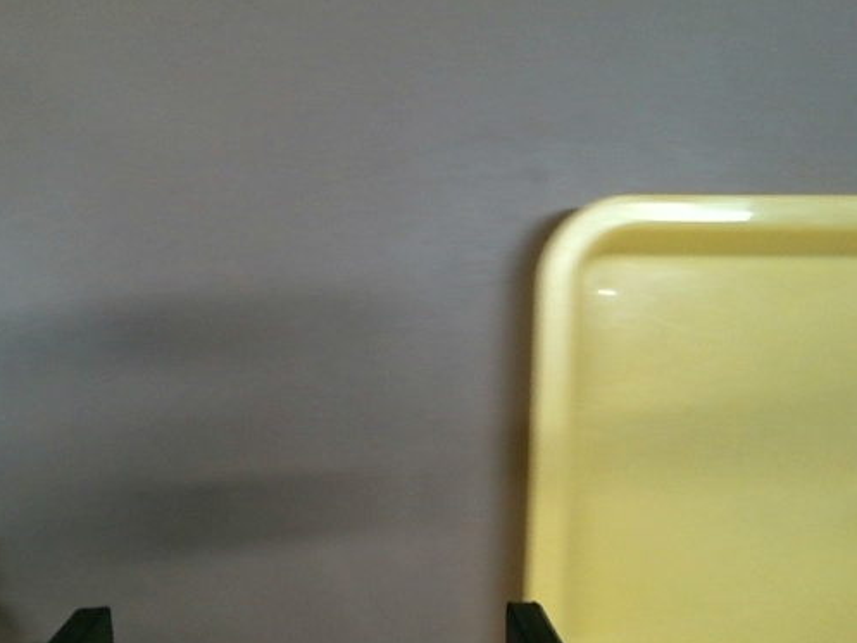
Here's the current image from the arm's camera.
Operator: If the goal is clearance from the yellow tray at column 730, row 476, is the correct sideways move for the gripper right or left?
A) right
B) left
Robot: B) left
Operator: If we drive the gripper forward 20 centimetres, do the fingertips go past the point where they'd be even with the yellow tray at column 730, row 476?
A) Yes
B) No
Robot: A) Yes
